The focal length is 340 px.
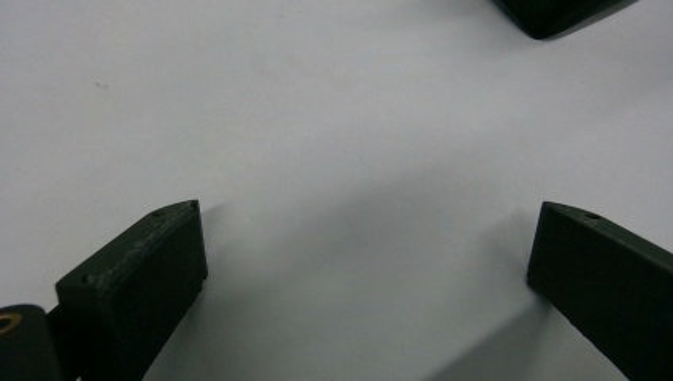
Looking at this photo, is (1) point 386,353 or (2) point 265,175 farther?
(2) point 265,175

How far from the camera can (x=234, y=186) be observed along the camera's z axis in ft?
0.37

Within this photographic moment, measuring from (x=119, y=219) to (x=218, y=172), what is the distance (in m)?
0.03

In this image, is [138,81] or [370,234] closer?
[370,234]

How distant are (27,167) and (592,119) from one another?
7.80 inches

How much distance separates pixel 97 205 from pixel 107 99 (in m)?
0.05

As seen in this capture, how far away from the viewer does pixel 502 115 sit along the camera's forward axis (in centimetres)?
12.3

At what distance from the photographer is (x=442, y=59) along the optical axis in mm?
136

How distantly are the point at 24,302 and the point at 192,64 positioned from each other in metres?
0.10

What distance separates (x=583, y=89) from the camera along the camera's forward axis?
128 mm

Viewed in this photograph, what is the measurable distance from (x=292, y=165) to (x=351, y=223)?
28 millimetres

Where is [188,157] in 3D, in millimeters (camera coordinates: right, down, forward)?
(-50, -11, 117)

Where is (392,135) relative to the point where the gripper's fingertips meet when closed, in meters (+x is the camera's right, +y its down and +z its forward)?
(0.009, -0.026, 0.007)

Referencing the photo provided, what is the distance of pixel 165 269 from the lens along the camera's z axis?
6.9cm

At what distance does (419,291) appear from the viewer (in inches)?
3.76

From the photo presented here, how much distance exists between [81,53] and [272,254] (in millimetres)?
123

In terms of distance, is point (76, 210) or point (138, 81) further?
point (138, 81)

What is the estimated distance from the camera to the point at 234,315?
0.09m

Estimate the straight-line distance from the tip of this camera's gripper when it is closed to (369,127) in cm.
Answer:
3.0

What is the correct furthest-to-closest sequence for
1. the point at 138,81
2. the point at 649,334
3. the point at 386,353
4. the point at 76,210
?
the point at 138,81, the point at 76,210, the point at 386,353, the point at 649,334

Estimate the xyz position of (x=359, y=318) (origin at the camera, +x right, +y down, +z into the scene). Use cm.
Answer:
(0.7, 3.5, 9.3)

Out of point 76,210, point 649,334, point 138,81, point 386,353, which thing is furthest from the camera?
point 138,81

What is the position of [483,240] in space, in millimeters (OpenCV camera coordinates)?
(44, 15, 102)

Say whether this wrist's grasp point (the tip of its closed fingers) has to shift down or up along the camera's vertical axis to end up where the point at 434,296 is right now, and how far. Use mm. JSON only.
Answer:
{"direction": "down", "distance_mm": 23}

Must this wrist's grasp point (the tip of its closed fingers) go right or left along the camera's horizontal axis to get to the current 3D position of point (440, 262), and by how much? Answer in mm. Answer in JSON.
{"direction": "right", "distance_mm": 20}

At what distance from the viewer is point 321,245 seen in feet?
0.34

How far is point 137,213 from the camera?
0.355ft
